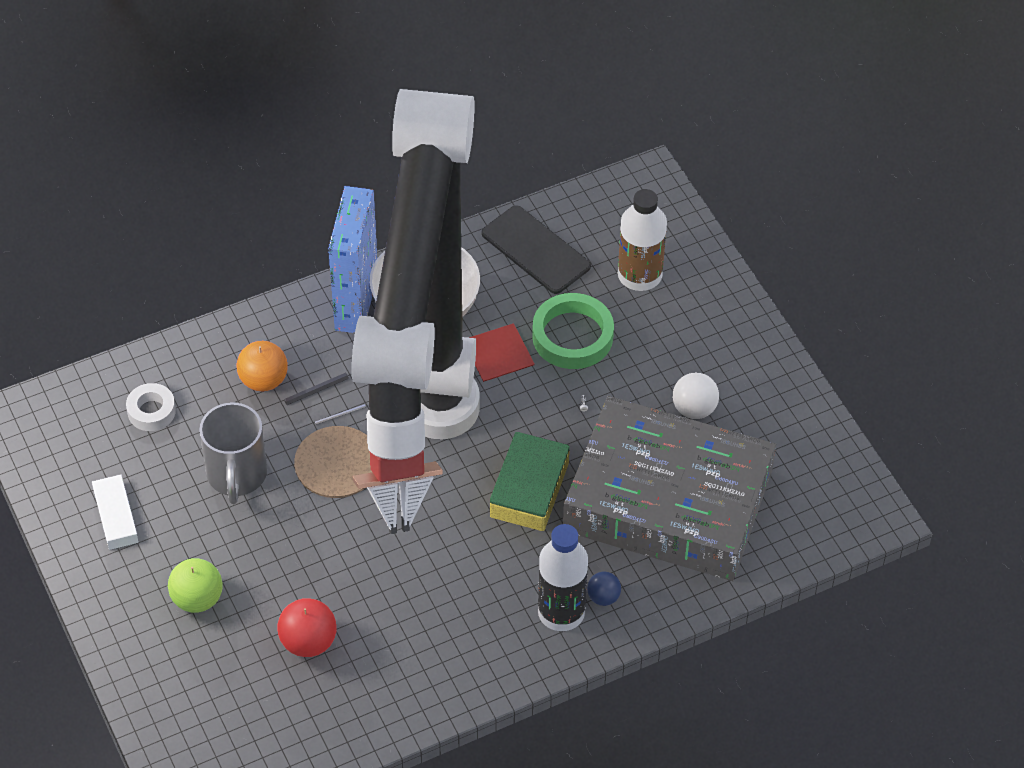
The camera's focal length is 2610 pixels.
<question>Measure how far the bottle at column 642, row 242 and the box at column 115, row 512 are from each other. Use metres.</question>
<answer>Approximately 0.7 m.</answer>
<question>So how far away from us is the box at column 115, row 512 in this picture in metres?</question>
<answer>Roughly 3.1 m from the viewpoint.</answer>
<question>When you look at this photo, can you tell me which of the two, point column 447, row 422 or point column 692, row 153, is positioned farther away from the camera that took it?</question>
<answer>Point column 692, row 153 sits farther back.</answer>
